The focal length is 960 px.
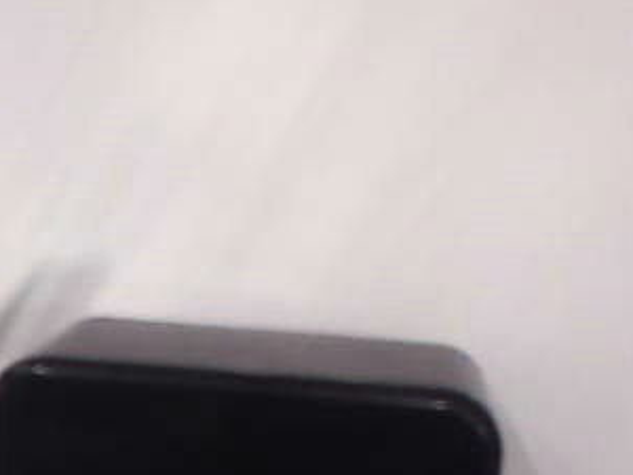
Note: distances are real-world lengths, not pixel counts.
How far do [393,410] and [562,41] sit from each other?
0.048 meters

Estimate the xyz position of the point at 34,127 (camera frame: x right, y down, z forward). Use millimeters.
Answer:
(-35, -14, 121)

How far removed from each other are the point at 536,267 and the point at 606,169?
1.4 centimetres

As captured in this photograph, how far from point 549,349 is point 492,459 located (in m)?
0.021

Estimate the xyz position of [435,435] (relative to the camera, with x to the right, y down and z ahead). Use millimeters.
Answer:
(12, 21, 98)

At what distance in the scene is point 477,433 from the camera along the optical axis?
9.9cm

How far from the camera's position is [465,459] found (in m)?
0.099

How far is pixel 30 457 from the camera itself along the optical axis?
0.317 feet

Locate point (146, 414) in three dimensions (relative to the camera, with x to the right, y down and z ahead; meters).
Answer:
(-0.018, 0.018, 0.098)

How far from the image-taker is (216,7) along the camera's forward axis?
117mm

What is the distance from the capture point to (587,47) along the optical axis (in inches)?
4.44

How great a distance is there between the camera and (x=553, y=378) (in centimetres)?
11.6

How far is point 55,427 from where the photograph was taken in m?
0.097

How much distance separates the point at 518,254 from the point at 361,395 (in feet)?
0.097

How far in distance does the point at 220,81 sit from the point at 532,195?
0.040m

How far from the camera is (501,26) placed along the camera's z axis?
114 millimetres

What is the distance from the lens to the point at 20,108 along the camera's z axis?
0.121 meters
